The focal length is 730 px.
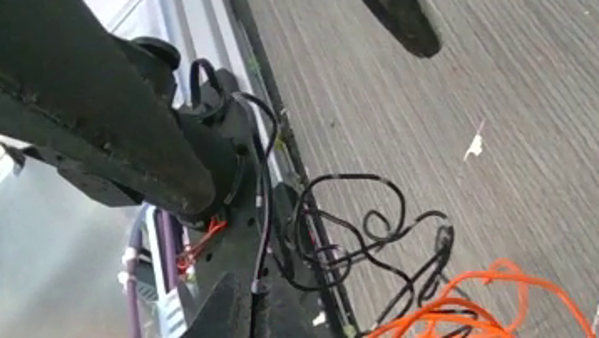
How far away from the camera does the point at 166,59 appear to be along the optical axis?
43.0 centimetres

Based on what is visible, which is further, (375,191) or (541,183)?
(375,191)

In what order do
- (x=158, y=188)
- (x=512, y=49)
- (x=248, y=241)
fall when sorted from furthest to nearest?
1. (x=248, y=241)
2. (x=512, y=49)
3. (x=158, y=188)

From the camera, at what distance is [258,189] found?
0.46m

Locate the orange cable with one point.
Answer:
[445,322]

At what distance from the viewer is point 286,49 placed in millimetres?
521

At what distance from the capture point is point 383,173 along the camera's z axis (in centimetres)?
41.1

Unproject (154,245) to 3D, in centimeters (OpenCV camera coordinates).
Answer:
(-10.7, 5.6, 52.9)

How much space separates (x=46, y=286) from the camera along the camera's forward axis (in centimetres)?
62.0

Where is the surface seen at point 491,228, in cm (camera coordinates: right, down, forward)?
(9.1, 2.9, 35.0)

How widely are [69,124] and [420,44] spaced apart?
0.07 meters

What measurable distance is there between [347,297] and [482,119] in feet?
0.39

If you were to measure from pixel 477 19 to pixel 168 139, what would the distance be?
292mm

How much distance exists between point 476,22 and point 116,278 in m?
0.32

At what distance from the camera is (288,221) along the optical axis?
446mm

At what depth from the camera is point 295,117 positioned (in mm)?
483

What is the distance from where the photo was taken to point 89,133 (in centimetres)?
13.3

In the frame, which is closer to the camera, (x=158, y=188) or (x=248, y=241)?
(x=158, y=188)
